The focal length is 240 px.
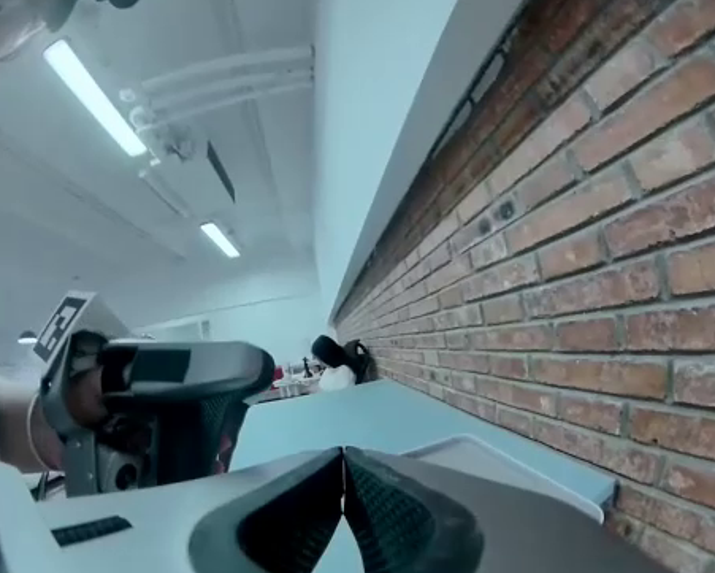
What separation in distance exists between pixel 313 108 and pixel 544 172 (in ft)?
6.59

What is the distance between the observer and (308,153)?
8.538 feet

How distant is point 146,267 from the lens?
13.020 feet

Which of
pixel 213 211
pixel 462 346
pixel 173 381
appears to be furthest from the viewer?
pixel 213 211

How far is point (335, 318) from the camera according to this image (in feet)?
12.27

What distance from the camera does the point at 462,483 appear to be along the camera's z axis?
6.3cm

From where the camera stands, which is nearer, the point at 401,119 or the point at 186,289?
the point at 401,119

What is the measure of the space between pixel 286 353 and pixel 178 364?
4.33 m

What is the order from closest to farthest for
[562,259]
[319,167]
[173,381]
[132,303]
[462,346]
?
[173,381] → [562,259] → [462,346] → [319,167] → [132,303]

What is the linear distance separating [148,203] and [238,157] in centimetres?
143.4

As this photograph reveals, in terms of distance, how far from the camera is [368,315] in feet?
5.52

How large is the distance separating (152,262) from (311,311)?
3.40 metres

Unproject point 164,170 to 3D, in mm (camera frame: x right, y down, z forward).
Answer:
(-1780, -1172, 1833)

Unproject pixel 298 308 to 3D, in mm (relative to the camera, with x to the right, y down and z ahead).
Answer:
(-1081, 394, 4323)

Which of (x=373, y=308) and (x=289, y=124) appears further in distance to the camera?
(x=289, y=124)

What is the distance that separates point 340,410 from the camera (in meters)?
0.87

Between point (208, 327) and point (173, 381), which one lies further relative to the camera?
point (208, 327)

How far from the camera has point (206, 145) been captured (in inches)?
75.14

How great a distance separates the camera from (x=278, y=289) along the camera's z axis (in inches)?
171.71

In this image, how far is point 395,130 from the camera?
514 millimetres

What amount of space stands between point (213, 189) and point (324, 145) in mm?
1533

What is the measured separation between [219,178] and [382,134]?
2294 millimetres

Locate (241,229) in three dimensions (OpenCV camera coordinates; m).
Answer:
(-1.916, -1.005, 3.802)
